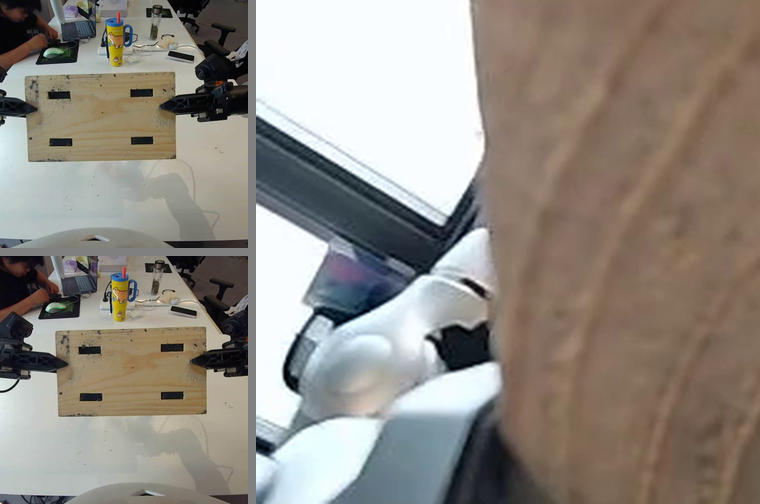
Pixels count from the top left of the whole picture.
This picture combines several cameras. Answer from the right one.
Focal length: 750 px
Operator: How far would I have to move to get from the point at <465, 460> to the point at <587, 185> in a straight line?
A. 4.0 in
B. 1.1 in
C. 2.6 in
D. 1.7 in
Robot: B
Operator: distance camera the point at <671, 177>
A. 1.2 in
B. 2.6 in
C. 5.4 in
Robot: B
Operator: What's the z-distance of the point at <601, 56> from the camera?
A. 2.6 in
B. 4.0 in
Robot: A
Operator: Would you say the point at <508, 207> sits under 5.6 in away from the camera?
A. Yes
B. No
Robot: A
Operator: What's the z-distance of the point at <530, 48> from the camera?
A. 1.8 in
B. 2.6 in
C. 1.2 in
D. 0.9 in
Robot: B
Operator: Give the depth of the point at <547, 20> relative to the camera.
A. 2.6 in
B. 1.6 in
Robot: A
